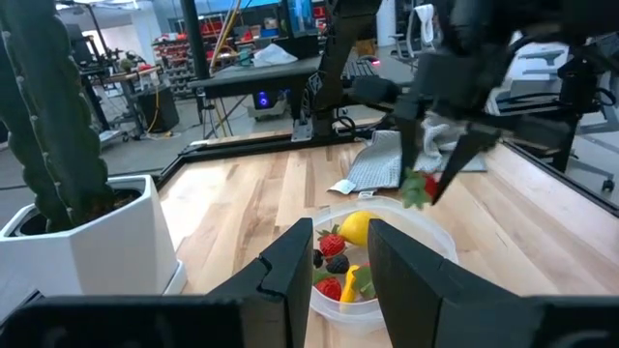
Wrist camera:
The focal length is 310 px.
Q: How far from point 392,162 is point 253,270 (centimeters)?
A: That's roughly 57.9 cm.
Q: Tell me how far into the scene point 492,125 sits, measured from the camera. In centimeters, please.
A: Looks like 25.4 cm.
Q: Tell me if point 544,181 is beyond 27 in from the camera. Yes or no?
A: No
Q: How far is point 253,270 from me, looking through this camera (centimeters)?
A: The camera is 6.8 cm from point 253,270.
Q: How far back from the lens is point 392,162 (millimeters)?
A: 620 mm, roughly.
